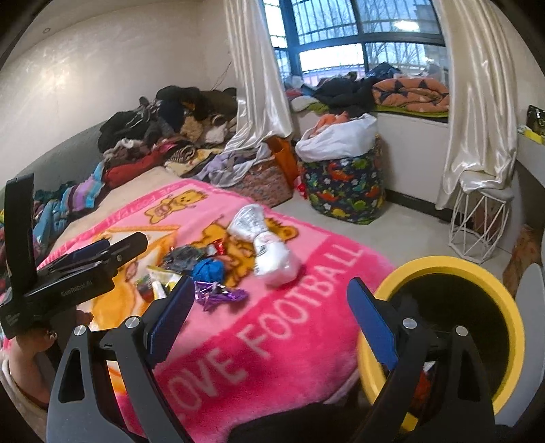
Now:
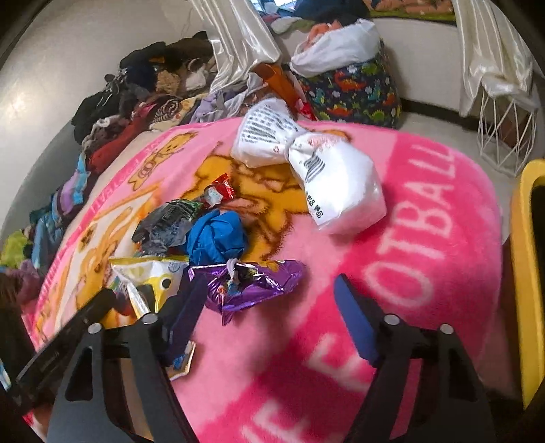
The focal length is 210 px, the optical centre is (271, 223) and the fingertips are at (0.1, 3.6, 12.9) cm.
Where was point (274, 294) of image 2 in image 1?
[231, 300]
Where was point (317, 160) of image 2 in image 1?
[264, 247]
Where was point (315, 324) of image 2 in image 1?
[246, 319]
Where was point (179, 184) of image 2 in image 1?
[190, 234]
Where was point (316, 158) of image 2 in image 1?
[264, 246]
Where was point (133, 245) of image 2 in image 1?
[154, 262]
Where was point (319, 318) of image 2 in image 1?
[248, 317]
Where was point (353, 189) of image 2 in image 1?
[274, 265]
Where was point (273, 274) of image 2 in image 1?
[232, 292]
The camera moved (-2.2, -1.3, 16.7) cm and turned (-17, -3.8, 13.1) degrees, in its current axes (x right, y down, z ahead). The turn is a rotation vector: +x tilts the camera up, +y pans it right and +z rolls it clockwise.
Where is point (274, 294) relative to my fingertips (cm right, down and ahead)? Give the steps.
Same point in image 1: (231, 300)
Lens distortion: too large to triangulate
Depth: about 12.3 cm
Right of the camera = (x - centre x) * depth / focal length = (274 - 271) * 12.3 / 210 = 0.2 cm
Down from the camera = (y - centre y) * depth / focal length = (294 - 223) * 12.3 / 210 = 4.2 cm
From the fingertips = (right, down, depth) - fingertips = (0.2, 4.2, 12.3) - (0.1, 3.6, 12.9) = (0.1, 0.6, -0.6) cm
Between the fingers? yes
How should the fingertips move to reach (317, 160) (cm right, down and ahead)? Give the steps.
Same point in image 1: (264, 247)
Lens distortion: small
Without the rotation = (264, 247) rotated by (17, 3.8, -13.1) degrees = (276, 184)
Parallax in x = 276 - 317 = -41 px
Pixels from centre = 276 - 271 = 5 px
Depth = (focal length * move right - pixels from centre * move ahead) / parallax = (210 * (-2.2) - 5 * 16.7) / (-41) = (-462 - 83.5) / (-41) = -545.5 / (-41) = 13.3 cm
Right of the camera: about 3.1 cm
Down from the camera: about -4.2 cm
From the fingertips = (right, down, depth) - fingertips = (3.1, -4.2, 13.3) - (0.1, 3.6, 12.9) = (3.0, -7.8, 0.4) cm
Between the fingers? no
